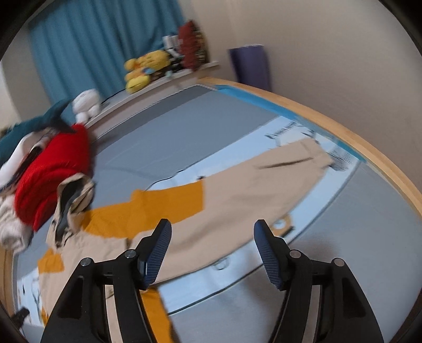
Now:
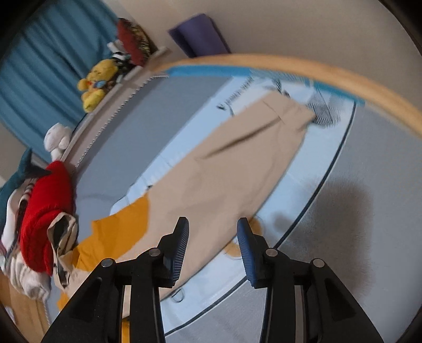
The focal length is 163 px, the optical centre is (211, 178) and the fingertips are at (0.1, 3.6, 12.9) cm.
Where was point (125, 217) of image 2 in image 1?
[176, 195]
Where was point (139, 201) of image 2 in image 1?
[192, 185]
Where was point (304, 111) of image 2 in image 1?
[327, 157]
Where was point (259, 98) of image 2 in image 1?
[299, 139]
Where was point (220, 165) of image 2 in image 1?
[270, 175]
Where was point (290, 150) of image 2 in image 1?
[314, 179]
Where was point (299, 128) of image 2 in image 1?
[322, 167]
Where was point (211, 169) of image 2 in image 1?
[264, 177]
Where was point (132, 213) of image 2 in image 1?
[184, 192]
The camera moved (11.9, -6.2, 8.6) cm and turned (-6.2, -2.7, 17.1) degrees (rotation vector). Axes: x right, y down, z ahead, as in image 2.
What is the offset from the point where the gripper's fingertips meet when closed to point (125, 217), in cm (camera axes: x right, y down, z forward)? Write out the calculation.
In image 1: (176, 195)
Lens distortion: too large to triangulate
Depth by eye ~ 29.2 cm
Right of the camera ~ -17.3 cm
Down from the camera ~ 7.9 cm
Offset = (right, down, depth) - fingertips = (-17.3, 7.9, 29.2) - (0.1, 3.6, 12.9) = (-17.4, 4.3, 16.3) cm
Between the fingers? no
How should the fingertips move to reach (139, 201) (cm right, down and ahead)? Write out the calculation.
In image 1: (192, 185)
Lens distortion: too large to triangulate
Depth by eye ~ 30.3 cm
Right of the camera ~ -14.4 cm
Down from the camera ~ 4.5 cm
Offset = (right, down, depth) - fingertips = (-14.4, 4.5, 30.3) - (0.1, 3.6, 12.9) = (-14.5, 0.9, 17.4) cm
Between the fingers? no
